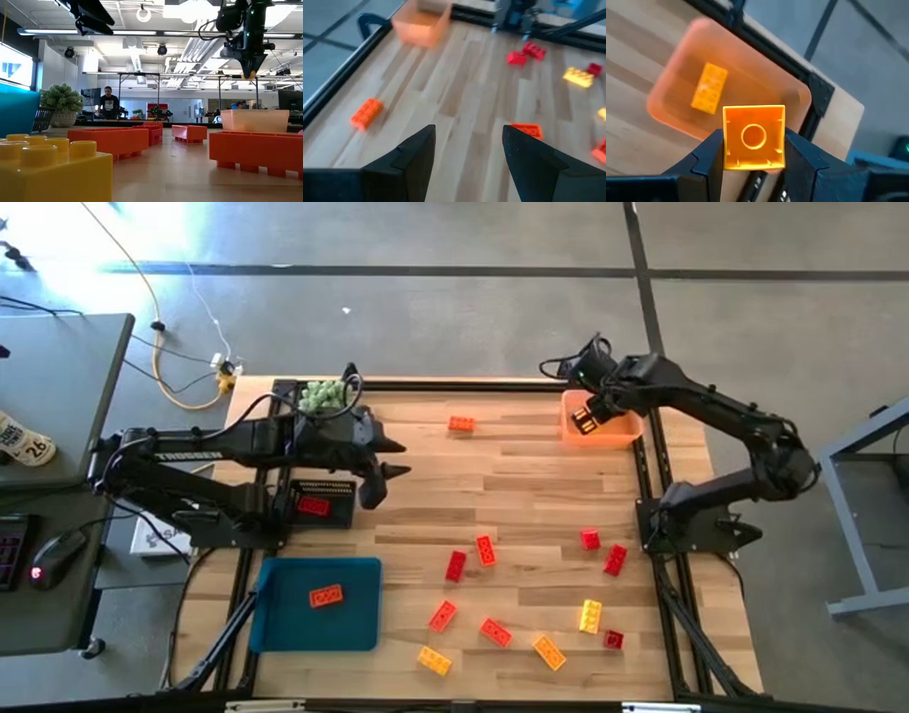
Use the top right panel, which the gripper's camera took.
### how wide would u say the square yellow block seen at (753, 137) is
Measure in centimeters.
Approximately 3.0 cm

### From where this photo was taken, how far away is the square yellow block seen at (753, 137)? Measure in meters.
Approximately 0.096 m

